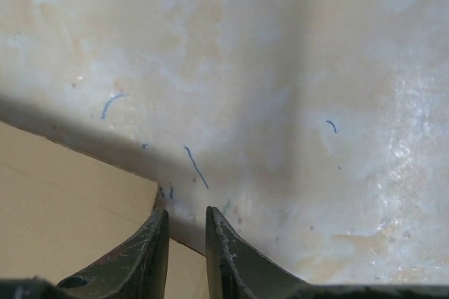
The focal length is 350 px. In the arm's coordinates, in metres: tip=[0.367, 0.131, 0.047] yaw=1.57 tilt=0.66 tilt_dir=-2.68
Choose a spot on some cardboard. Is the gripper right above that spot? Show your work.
Cardboard: at (15, 197)
Going straight down, the gripper lands at: (208, 190)
Error right in the picture ≈ -0.120 m
Error up in the picture ≈ -0.017 m
Picture right, in the arm's axes = (cos(yaw), sin(yaw)) = (cos(1.57), sin(1.57)) = (0.001, 1.000)
Picture up, in the arm's axes = (-sin(yaw), cos(yaw)) = (-1.000, 0.001)
Move = error right × picture right + error up × picture up = -0.120 × (0.001, 1.000) + (-0.017) × (-1.000, 0.001) = (0.017, -0.120) m
Goal = tip + move = (0.367, 0.131) + (0.017, -0.120) = (0.384, 0.011) m
Distance to move = √(0.017² + (-0.120)²) = 0.121 m
Lined up (within 0.02 m)? 0.121 ≥ 0.02, so no
